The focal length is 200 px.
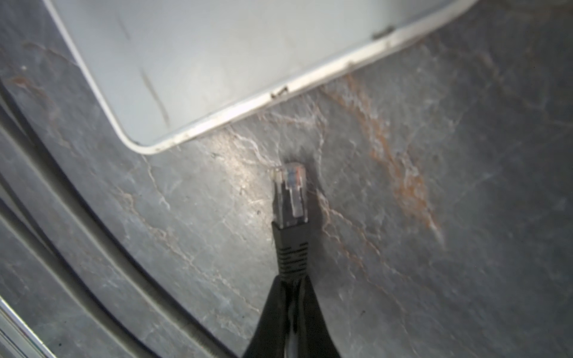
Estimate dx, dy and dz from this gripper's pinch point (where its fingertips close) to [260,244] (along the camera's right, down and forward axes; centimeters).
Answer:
(-1.3, -1.8, 0.0)

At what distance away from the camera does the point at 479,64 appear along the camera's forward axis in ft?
0.199

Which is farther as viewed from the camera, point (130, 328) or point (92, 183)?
point (130, 328)

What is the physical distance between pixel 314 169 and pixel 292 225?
0.022m

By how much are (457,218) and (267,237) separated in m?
0.076

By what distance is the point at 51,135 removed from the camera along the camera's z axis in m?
0.100

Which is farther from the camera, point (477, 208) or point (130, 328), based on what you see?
point (130, 328)

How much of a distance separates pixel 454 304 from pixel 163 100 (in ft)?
0.432

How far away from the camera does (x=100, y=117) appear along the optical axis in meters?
0.091

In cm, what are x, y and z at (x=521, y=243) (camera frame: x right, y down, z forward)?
(8.4, 2.5, 7.3)

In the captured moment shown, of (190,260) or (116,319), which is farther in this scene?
(116,319)

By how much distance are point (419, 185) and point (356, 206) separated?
24 millimetres

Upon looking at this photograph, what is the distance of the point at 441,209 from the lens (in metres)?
0.075

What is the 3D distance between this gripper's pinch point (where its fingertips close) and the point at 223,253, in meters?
0.035

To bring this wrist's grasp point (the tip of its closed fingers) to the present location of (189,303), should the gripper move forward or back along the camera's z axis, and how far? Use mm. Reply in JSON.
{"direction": "forward", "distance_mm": 22}

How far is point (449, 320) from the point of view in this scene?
0.088 m

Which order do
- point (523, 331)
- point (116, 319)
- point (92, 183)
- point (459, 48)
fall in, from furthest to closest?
point (116, 319) > point (92, 183) > point (523, 331) > point (459, 48)

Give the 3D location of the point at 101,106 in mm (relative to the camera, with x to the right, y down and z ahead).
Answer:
(-84, -27, 89)

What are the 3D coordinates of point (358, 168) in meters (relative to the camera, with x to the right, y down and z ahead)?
(0.026, -0.001, 0.076)

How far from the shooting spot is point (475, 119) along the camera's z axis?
0.065 m

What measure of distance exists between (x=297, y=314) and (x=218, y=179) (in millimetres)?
61

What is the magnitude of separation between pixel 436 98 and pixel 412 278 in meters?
0.068

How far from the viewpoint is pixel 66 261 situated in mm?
127

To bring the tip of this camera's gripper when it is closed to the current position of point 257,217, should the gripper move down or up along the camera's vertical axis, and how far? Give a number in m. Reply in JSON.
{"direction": "up", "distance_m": 0.031}

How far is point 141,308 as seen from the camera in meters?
0.127

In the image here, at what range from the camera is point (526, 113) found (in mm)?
62

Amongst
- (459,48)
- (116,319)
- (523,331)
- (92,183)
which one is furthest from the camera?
(116,319)
